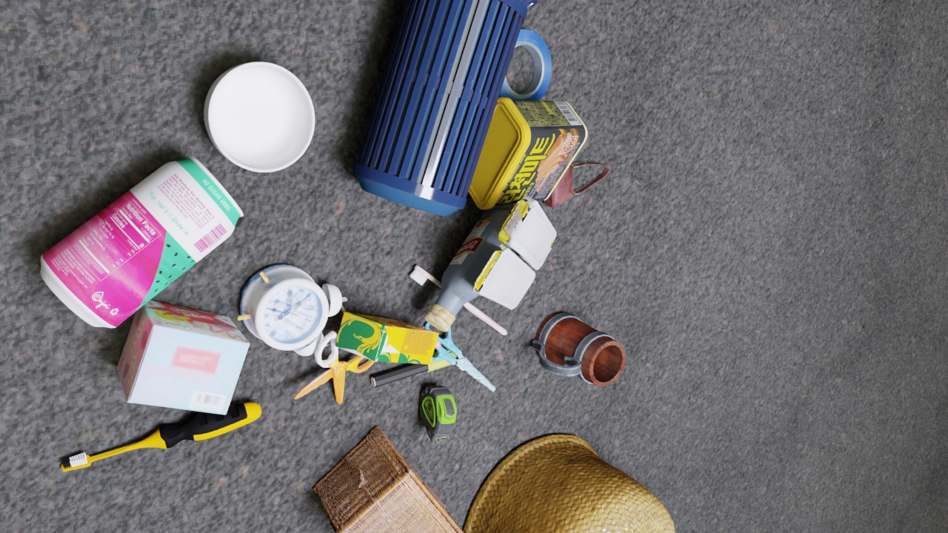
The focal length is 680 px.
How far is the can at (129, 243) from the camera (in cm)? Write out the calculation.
Opposite edges: (63, 303), (218, 181)
True span parallel to the image plane ≈ 18.4 cm
Span in pixels = √((218 - 63)² + (303 - 181)²) = 197 px
Distance = focal length · true span / span in pixels = 680 · 18.4 / 197 = 63.5 cm
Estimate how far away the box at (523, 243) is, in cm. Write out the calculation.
Opposite edges: (540, 204), (494, 302)
True span parallel to the image plane ≈ 13.4 cm
Span in pixels = √((540 - 494)² + (302 - 204)²) = 108 px
Distance = focal length · true span / span in pixels = 680 · 13.4 / 108 = 84.4 cm
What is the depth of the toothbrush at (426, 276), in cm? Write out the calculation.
Opposite edges: (413, 268), (505, 335)
True span parallel to the image plane ≈ 15.0 cm
Span in pixels = √((505 - 413)² + (335 - 268)²) = 114 px
Distance = focal length · true span / span in pixels = 680 · 15.0 / 114 = 89.5 cm
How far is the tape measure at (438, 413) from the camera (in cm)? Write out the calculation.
Opposite edges: (435, 384), (435, 442)
True span parallel to the image plane ≈ 7.5 cm
Span in pixels = 442 - 384 = 58 px
Distance = focal length · true span / span in pixels = 680 · 7.5 / 58 = 87.9 cm
